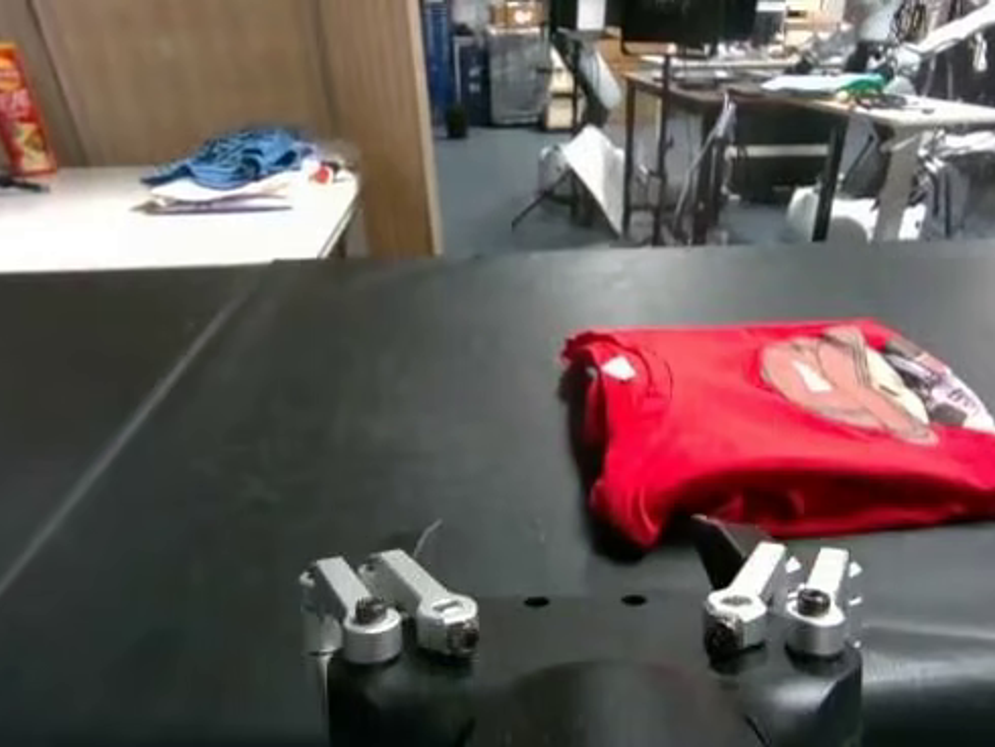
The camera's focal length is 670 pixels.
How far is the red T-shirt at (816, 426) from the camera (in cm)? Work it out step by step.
Physical size ≈ 25.2 cm
Opposite edges: (588, 440), (990, 416)
Size in the image = √((990 - 588)² + (440 - 416)²) = 403 px
Distance from the camera = focal length × physical size / size in the image = 670 × 25.2 / 403 = 41.9 cm
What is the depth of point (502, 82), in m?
5.830
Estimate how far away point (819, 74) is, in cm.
291.2
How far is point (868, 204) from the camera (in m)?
2.797
